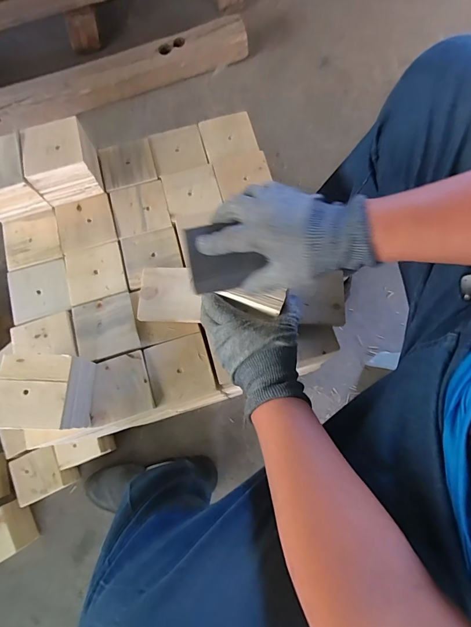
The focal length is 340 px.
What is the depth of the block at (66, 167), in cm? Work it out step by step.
Endpoints: (51, 122), (72, 202)
Real span ≈ 13.4 cm
Span in the image = √((72 - 51)² + (202 - 122)²) = 83 px
Depth = focal length · real span / span in the image = 340 · 13.4 / 83 = 54.9 cm
